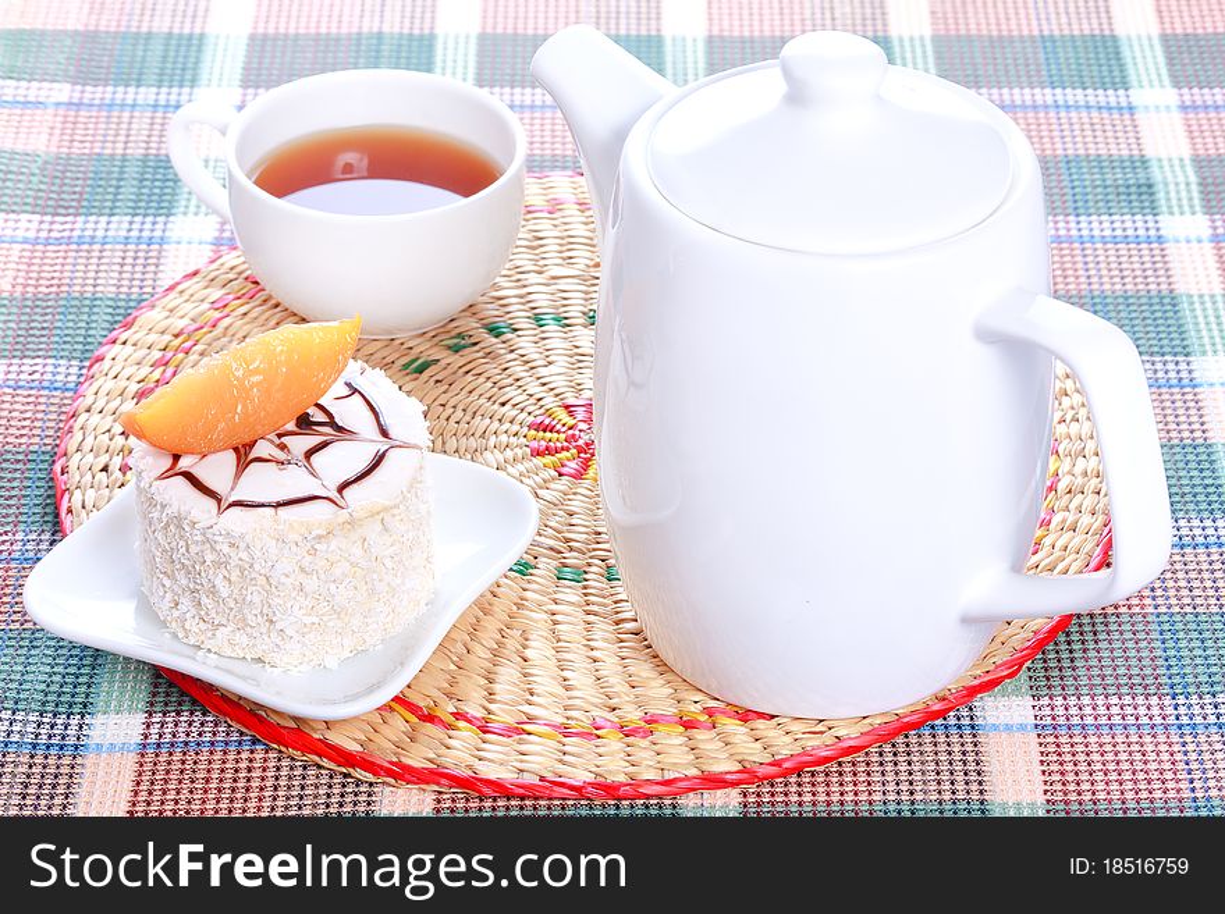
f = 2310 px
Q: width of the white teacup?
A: Probably around 8.0 cm.
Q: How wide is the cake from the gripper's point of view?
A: Looks like 8.5 cm.
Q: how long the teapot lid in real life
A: around 8.8 cm
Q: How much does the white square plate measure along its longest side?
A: I'd guess 13.7 cm.
